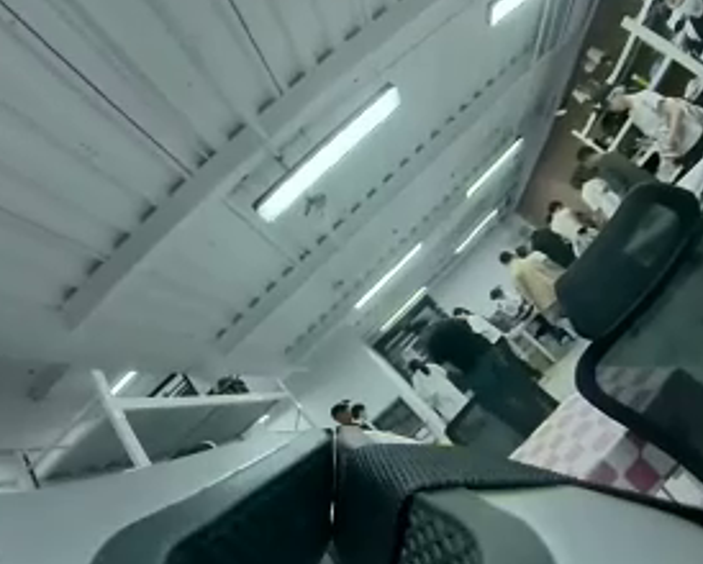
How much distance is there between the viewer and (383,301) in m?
4.88

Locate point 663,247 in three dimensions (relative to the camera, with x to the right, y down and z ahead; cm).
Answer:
(62.8, -5.6, 66.9)

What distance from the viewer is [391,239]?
4591mm

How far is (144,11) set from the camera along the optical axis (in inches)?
49.97

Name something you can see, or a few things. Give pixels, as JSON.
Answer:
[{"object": "strap", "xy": [611, 490]}]

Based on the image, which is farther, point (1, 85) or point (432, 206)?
point (432, 206)

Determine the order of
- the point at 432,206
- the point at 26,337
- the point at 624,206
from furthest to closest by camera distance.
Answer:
1. the point at 432,206
2. the point at 26,337
3. the point at 624,206

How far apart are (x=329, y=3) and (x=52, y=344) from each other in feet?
8.50

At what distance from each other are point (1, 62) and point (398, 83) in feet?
8.75

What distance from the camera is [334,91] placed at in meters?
2.17

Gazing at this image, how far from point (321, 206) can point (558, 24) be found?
137.72 inches

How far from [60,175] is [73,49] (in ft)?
2.06

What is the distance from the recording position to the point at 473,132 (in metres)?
3.99

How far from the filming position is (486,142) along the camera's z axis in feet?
14.29

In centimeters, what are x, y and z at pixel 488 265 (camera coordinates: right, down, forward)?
(183.5, -20.4, 506.4)

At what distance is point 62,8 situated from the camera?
103.3 cm

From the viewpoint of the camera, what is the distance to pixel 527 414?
1.68 meters

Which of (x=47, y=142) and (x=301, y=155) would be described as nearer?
(x=47, y=142)
